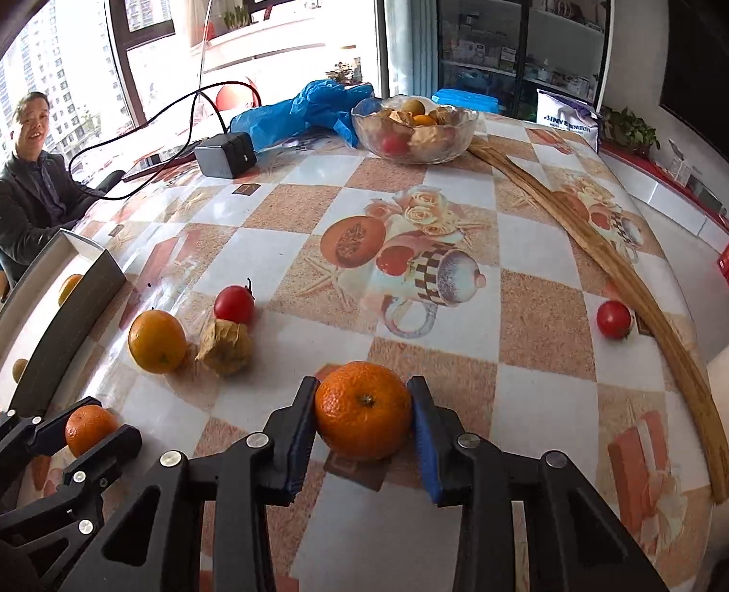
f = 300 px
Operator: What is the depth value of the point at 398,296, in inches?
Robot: 6.2 inches
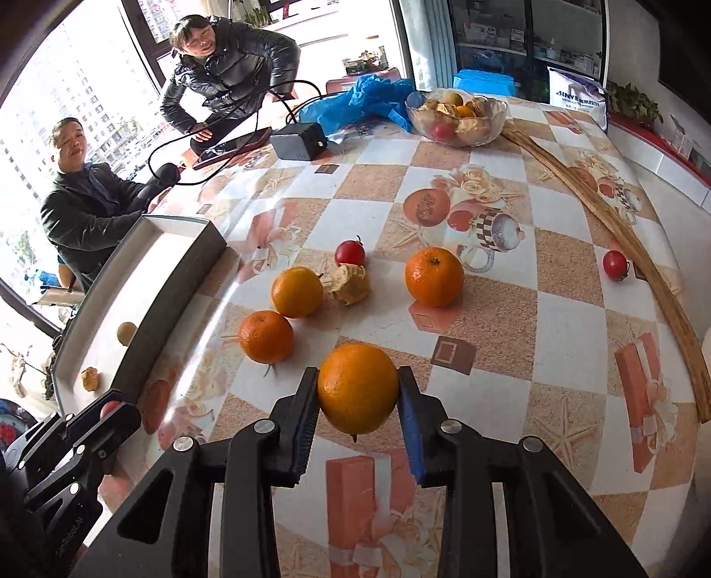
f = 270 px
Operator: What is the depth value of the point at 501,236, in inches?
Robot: 7.5 inches
